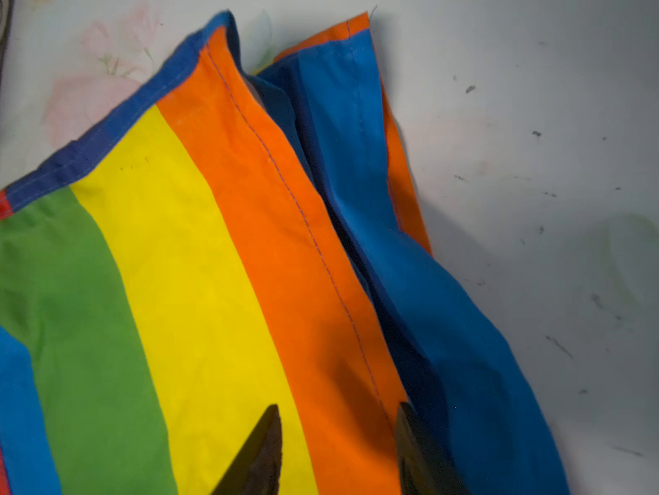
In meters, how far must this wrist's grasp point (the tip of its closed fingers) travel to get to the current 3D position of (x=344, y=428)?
0.03

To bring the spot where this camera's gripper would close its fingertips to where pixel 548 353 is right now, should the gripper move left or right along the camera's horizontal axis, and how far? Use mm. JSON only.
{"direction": "right", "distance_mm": 88}

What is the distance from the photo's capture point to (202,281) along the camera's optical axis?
13.4 cm

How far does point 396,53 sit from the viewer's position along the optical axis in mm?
139

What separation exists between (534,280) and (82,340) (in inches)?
8.82

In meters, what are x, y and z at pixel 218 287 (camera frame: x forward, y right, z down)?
(0.132, -0.053, 0.018)

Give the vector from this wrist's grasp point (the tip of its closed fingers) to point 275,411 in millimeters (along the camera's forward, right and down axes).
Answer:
(-7, -17, -5)

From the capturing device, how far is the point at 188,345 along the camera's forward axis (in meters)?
0.14

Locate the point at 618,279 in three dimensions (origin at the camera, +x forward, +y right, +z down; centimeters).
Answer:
(10.8, 11.4, 1.2)

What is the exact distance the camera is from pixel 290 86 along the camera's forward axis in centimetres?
12.1

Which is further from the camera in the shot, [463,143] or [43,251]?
[43,251]

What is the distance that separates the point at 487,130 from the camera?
0.12 m

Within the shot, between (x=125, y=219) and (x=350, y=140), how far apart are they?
11.9 cm

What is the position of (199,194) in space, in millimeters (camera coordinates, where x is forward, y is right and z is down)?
(128, -59, -22)

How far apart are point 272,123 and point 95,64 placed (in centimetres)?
17.0

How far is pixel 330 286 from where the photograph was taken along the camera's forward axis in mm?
112

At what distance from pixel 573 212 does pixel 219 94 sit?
0.15 m

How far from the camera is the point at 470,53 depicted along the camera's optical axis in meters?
0.13

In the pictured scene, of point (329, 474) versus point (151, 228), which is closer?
point (329, 474)

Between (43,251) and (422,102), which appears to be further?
(43,251)

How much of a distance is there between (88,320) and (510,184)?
22.0cm

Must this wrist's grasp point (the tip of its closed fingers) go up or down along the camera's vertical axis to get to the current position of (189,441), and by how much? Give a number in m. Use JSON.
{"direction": "down", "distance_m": 0.036}

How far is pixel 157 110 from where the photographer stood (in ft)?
0.40

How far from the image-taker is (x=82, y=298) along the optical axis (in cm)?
15.1

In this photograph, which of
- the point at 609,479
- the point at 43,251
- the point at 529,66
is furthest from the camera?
the point at 43,251

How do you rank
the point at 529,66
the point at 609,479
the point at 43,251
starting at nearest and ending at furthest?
the point at 609,479
the point at 529,66
the point at 43,251

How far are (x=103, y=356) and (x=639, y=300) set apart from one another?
246 millimetres
